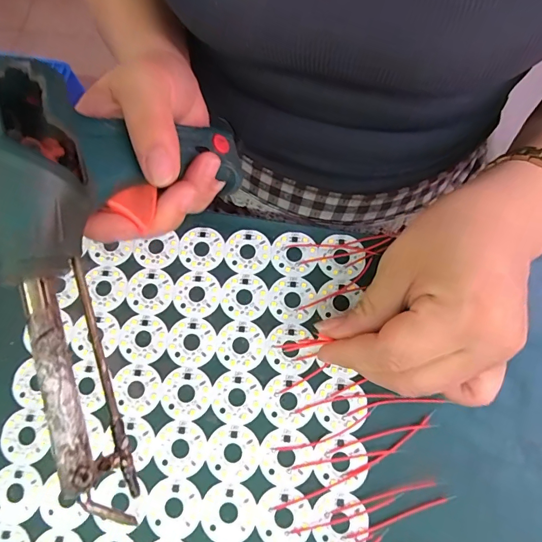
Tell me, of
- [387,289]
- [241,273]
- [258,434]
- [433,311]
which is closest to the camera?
[433,311]

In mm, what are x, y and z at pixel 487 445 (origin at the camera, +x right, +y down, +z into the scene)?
(124, 100, 238)

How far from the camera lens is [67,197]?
0.159 meters

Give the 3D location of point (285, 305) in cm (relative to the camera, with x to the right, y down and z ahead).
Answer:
(0.9, 2.2, 25.7)

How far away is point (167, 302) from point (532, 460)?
9.19 inches

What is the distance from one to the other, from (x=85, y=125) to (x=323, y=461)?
8.49 inches

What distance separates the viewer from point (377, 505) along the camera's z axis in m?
0.223

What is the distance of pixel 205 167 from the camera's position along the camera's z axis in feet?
0.697

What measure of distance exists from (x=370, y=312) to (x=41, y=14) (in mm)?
1524

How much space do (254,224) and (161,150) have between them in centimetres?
10.0

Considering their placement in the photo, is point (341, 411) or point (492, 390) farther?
point (341, 411)

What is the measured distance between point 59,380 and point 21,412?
0.386ft

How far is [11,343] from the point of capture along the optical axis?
24.5 centimetres

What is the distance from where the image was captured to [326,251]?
0.267m

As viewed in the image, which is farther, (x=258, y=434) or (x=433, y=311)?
(x=258, y=434)

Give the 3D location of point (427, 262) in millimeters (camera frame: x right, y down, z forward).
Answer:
(70, -4, 186)

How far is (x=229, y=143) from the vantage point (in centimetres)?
24.3

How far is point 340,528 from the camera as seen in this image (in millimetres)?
222

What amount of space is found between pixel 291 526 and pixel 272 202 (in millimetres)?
244

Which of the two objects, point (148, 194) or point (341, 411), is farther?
point (341, 411)

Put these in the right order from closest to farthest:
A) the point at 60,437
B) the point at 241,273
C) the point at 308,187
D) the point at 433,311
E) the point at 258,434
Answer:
1. the point at 60,437
2. the point at 433,311
3. the point at 258,434
4. the point at 241,273
5. the point at 308,187

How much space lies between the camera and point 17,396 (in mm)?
236

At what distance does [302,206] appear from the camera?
353 millimetres
